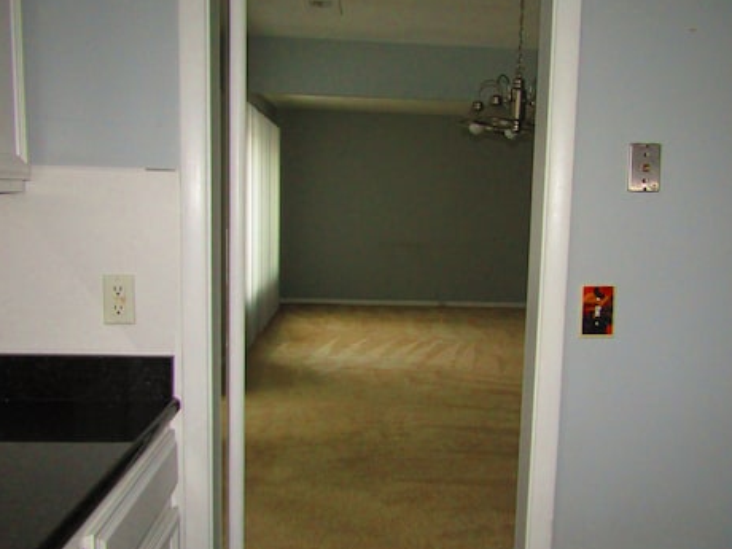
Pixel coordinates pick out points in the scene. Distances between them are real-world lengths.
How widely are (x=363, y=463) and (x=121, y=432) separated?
232 cm

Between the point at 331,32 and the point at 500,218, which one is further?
the point at 500,218

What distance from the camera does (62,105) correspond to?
5.26 feet

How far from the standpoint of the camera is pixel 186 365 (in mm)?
1662

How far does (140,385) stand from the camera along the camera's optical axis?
166cm

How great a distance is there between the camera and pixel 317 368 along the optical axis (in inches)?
226

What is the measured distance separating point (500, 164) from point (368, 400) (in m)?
4.92

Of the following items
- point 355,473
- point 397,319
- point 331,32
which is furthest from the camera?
point 397,319

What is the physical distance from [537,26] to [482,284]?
466 cm

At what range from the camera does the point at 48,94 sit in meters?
1.60

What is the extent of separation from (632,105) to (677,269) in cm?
40

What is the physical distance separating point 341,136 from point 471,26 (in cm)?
397

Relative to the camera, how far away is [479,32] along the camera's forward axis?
526 centimetres

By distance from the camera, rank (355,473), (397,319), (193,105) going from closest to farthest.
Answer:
(193,105) → (355,473) → (397,319)

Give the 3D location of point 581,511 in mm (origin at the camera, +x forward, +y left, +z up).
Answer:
(1725, -535, -589)

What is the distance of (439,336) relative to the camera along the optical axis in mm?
7169

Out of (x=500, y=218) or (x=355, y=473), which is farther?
(x=500, y=218)

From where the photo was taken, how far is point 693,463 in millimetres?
1734

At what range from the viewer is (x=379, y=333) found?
7327mm

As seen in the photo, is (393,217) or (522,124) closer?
(522,124)

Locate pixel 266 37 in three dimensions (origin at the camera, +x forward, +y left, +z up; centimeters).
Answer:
(574, 77, 186)

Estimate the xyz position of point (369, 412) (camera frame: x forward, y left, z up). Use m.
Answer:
(4.54, -0.03, -0.88)

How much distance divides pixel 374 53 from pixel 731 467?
4700 mm
